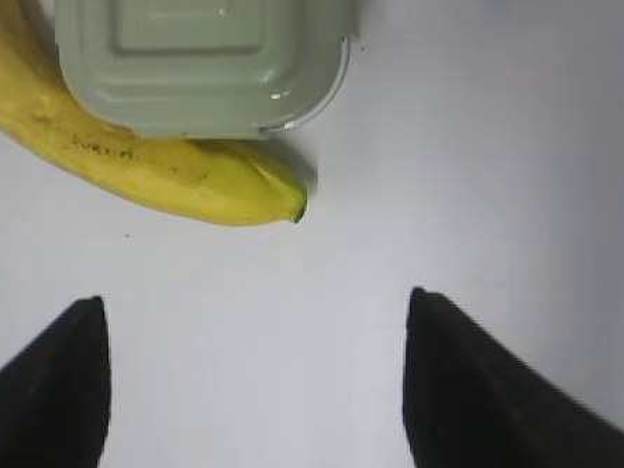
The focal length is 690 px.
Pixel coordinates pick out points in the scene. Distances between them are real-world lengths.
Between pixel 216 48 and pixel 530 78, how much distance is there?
4.70 inches

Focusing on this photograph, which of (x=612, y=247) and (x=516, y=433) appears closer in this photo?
(x=516, y=433)

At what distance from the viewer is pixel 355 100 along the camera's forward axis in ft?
0.904

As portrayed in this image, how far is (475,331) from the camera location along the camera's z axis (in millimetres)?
106

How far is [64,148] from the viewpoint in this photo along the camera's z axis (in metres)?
0.260

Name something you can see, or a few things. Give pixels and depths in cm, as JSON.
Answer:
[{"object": "pale sage-green ribbed lid", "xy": [202, 4], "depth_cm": 22.1}, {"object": "long curved yellow banana", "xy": [89, 131], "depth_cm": 25.9}]

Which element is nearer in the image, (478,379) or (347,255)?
(478,379)

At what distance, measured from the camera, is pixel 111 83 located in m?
0.230

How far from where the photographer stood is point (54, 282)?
314 mm

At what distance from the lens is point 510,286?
10.80 inches

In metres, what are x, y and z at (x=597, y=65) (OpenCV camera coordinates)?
(0.103, -0.061, 0.258)

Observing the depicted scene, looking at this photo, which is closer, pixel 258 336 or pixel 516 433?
pixel 516 433

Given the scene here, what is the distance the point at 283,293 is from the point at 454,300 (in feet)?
0.226

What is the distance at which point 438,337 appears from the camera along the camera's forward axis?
0.103m

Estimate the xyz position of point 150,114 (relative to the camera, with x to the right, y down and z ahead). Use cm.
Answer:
(-5.5, -4.1, 23.1)

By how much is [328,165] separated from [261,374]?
95 mm

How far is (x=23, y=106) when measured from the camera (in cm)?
26.1

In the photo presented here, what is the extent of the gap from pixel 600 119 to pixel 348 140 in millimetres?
92
